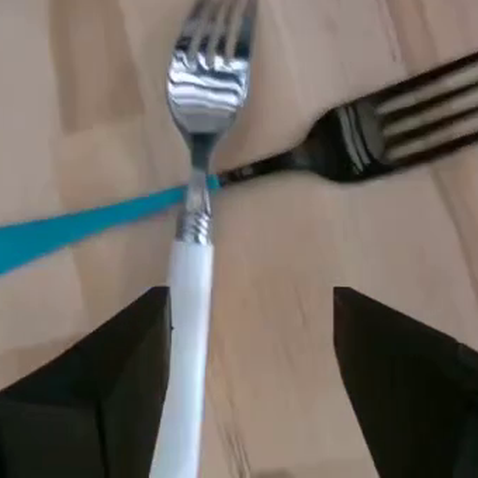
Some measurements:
How far are the gripper fingertips from the teal-handled fork near (356, 148)?

0.060 metres

